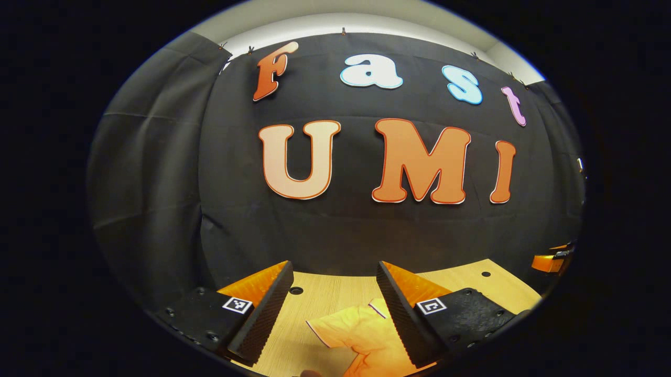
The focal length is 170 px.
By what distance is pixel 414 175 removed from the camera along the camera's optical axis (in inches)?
19.37

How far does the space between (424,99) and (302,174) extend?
1.752ft

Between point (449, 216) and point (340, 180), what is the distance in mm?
437

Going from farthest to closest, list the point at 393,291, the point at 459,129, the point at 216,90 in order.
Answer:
the point at 216,90, the point at 459,129, the point at 393,291

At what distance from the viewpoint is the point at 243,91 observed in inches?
21.63

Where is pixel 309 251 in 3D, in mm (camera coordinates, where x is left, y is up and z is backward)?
(107, -271, -643)

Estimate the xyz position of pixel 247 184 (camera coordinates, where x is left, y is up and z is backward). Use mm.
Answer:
(363, 43, -619)

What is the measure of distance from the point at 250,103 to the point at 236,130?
0.158 meters

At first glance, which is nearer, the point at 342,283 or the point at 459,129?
the point at 459,129

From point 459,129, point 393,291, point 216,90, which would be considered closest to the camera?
point 393,291

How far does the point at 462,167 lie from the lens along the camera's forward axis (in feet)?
1.450

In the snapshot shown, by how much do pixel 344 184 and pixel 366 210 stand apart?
128 mm

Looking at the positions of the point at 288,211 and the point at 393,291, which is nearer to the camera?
the point at 393,291

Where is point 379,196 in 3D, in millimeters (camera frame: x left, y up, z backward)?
(-145, -10, -539)

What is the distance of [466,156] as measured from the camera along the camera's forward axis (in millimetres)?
434

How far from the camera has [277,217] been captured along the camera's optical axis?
2.094 ft

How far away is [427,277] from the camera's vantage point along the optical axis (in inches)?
22.26

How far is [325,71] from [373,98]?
237 millimetres

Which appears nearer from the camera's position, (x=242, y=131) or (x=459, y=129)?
(x=459, y=129)

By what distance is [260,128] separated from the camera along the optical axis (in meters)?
0.591

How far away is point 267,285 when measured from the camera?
0.097 meters

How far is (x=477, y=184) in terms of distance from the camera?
44.2cm

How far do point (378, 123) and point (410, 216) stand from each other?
1.220 feet
